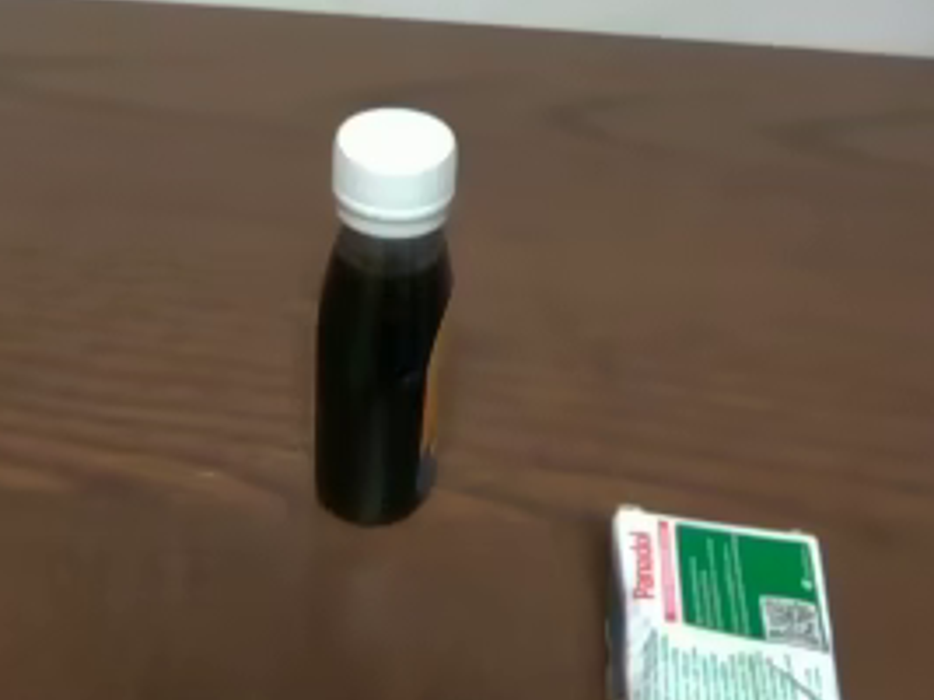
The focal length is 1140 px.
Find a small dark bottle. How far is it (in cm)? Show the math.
Location: (386, 292)
Endpoints: (319, 311), (441, 321)
Size in pixels = √((441 - 319)² + (321 - 311)²) = 122 px
Real size ≈ 3.1 cm
Depth = focal length · real size / size in pixels = 1140 · 3.1 / 122 = 29.0 cm
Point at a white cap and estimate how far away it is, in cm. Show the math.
Location: (393, 141)
Endpoints: (395, 110), (395, 236)
Size in pixels = 236 - 110 = 126 px
Real size ≈ 3.1 cm
Depth = focal length · real size / size in pixels = 1140 · 3.1 / 126 = 28.0 cm
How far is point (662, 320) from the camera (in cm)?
40.7
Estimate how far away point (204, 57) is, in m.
0.570
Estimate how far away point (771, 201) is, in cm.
48.4
